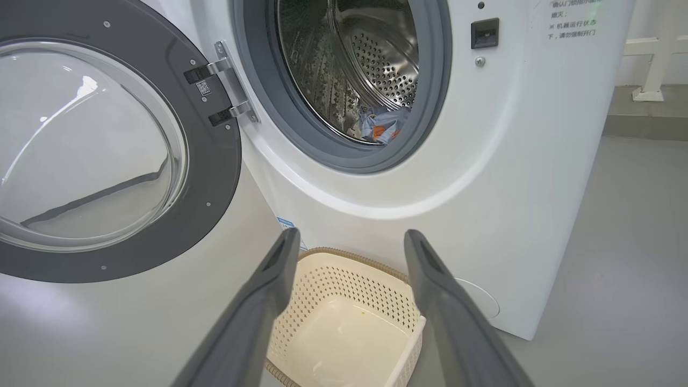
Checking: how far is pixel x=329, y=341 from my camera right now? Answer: 51.7 cm.
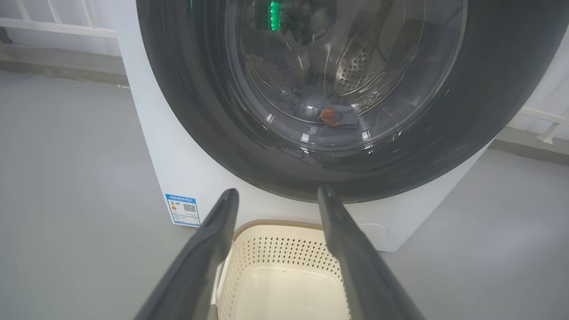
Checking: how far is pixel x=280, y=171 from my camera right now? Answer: 35.9 cm.
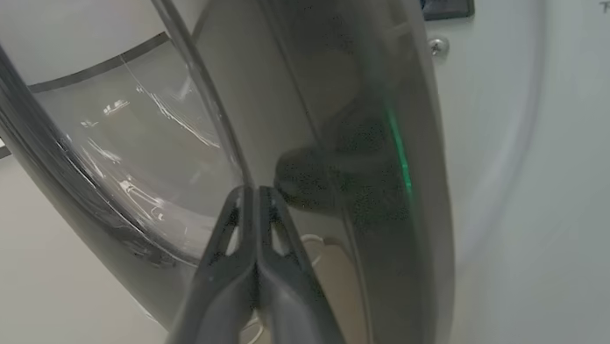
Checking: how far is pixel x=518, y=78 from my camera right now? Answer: 14.0 cm.
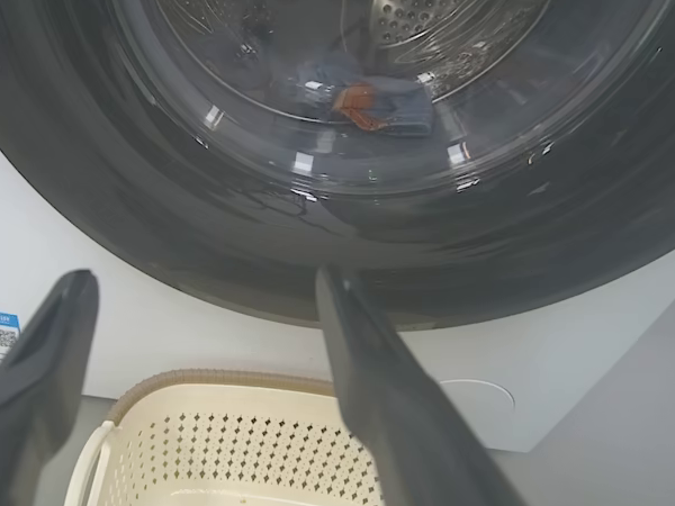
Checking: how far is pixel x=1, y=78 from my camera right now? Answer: 25.9 cm.
